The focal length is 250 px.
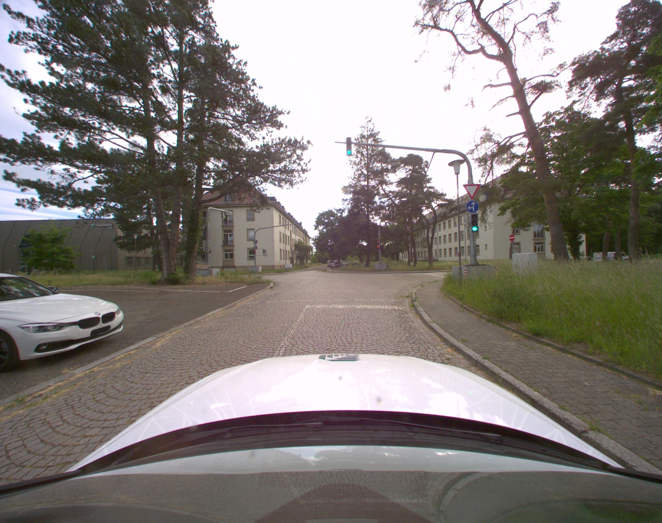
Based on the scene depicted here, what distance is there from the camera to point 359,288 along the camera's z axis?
43.6 ft

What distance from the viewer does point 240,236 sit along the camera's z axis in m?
44.8

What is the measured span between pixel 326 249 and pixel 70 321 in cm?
4925

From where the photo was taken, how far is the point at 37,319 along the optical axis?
386 centimetres

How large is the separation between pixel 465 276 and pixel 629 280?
5520 millimetres

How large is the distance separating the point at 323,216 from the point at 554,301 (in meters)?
51.5

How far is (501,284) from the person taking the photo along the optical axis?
6.13 metres

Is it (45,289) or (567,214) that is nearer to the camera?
(45,289)

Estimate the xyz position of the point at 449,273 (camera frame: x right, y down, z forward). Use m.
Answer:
(5.57, 0.65, 12.15)

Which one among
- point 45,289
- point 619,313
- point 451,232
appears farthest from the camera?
point 451,232

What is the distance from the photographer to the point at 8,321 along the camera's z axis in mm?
3708

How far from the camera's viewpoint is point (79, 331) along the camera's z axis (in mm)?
4221

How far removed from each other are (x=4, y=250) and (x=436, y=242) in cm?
9275

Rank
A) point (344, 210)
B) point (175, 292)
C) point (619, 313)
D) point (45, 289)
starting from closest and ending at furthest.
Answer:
point (619, 313) < point (45, 289) < point (175, 292) < point (344, 210)

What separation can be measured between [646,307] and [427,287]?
9.89 metres

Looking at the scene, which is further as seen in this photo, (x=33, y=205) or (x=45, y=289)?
(x=33, y=205)

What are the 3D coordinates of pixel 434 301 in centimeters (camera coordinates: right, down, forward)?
(335, 139, 842)

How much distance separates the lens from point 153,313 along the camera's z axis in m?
7.46

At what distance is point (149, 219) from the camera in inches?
1541

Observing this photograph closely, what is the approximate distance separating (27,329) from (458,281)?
11.5 m

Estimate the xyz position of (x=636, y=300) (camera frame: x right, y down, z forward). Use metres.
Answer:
(4.60, 0.60, 3.78)

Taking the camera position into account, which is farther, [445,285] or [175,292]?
[175,292]

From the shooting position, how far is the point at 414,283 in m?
16.6
